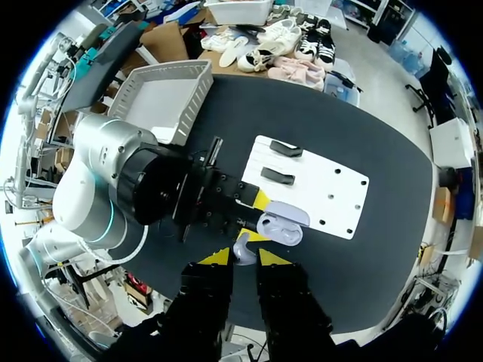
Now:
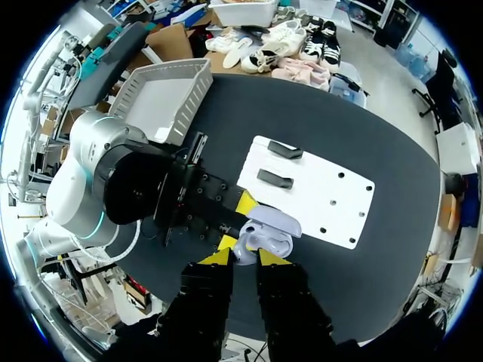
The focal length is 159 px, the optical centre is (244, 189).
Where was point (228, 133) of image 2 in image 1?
[230, 133]
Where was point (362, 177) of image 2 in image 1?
[357, 173]
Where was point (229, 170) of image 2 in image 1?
[233, 169]
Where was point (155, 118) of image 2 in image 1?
[156, 118]
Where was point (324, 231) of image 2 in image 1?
[323, 223]
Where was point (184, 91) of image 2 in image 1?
[187, 93]
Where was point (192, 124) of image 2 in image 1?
[194, 124]
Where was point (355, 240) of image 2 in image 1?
[352, 231]
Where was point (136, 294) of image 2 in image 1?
[137, 295]
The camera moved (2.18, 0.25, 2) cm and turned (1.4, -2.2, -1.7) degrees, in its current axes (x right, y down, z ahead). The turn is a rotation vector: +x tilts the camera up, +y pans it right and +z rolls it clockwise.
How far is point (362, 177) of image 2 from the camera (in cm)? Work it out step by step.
Same point in image 1: (357, 173)
Lens distortion: too large to triangulate
Depth ≈ 28.2 cm
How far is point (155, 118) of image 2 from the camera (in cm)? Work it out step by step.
Same point in image 1: (156, 118)
Lens distortion: too large to triangulate
Depth ≈ 39.1 cm
